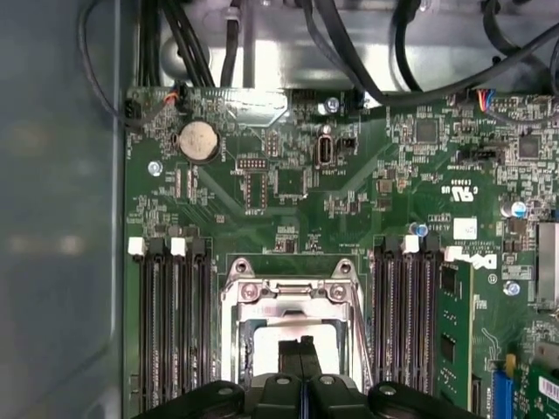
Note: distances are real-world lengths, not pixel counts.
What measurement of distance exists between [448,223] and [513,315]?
0.206 feet

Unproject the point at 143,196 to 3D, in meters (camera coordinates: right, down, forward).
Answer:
(-0.072, -0.009, 0.185)

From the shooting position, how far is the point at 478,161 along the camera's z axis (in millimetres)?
189

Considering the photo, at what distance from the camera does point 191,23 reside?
0.203 metres

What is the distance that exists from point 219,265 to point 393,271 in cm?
9.3

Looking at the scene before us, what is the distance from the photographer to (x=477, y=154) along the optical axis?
18.3 cm

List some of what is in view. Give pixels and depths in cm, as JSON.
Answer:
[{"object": "thin silvery cpu cover", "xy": [293, 301], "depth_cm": 18.0}, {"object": "green motherboard", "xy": [288, 175], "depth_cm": 18.7}]

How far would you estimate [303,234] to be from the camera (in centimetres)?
18.7

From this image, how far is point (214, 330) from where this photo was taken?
0.184 metres

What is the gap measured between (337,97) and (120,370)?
0.188 m

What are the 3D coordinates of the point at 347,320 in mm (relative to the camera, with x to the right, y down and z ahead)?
(37, 57, 182)

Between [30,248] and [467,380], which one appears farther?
[467,380]

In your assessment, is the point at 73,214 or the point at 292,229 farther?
the point at 292,229

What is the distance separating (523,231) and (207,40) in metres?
0.209

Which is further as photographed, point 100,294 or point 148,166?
point 148,166

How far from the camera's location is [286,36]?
0.659 feet

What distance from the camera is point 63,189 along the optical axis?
5.32 inches

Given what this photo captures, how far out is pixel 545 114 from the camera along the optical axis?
0.625 ft
